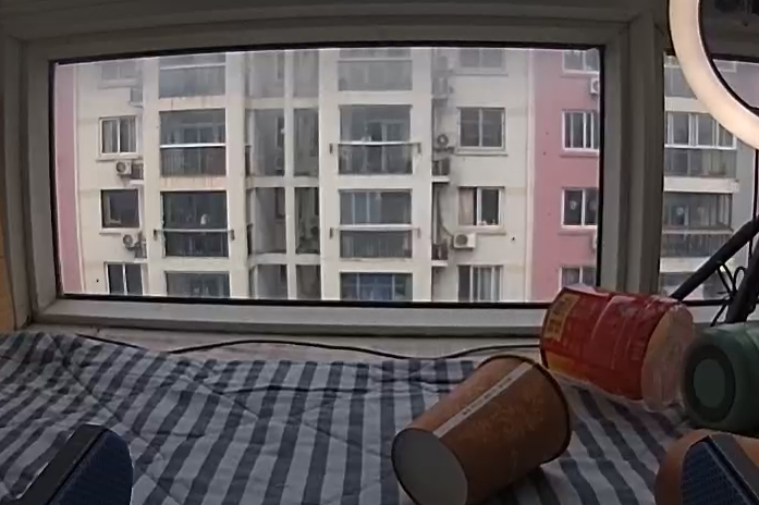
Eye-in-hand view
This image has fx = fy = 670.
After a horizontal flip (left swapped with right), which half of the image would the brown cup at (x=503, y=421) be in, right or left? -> left
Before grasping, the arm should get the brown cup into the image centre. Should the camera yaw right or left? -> right
